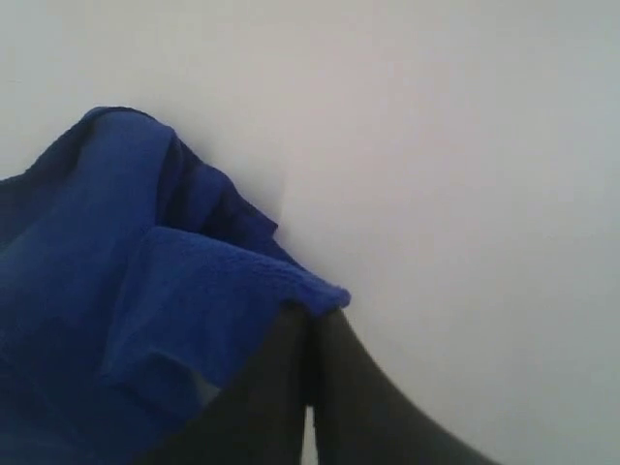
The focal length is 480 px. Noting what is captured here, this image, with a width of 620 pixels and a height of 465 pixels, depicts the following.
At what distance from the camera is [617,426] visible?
9.62 inches

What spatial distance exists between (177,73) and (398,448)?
0.32 m

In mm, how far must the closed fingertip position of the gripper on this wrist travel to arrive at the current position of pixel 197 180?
169

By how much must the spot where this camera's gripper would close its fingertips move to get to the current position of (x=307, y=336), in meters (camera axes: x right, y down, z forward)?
(0.000, -0.006, -0.022)

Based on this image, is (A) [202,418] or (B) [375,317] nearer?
(A) [202,418]

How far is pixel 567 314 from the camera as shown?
10.43 inches

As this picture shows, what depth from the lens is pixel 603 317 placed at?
26.3cm

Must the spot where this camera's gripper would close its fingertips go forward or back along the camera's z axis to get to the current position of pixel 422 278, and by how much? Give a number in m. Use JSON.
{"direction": "forward", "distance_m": 0.155}

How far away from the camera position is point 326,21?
34.4 cm

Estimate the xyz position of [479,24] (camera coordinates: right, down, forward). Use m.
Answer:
(0.119, -0.131, 0.336)

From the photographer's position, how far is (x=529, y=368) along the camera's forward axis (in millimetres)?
256

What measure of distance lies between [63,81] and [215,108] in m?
0.11

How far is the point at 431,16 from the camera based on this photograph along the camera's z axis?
1.117ft

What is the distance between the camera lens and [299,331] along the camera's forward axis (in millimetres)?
98

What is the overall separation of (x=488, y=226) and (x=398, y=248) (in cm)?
5.5

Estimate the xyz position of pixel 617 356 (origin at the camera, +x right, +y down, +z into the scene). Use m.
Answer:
(0.164, 0.077, 0.256)

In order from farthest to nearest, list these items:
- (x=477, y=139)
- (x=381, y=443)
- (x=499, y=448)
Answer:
(x=477, y=139) → (x=499, y=448) → (x=381, y=443)

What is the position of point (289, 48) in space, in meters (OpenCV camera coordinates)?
(-0.014, -0.114, 0.337)

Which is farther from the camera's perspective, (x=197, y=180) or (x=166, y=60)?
(x=166, y=60)

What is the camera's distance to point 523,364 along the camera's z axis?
25.7 cm

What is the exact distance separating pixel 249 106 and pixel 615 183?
233 mm

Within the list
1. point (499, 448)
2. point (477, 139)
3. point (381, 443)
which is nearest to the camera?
point (381, 443)

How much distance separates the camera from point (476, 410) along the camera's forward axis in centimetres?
25.0

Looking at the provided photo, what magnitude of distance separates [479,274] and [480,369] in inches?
2.04

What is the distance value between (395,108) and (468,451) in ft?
0.90

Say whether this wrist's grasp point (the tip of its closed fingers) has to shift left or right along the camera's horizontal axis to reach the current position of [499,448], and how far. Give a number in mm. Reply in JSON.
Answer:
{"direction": "right", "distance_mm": 97}
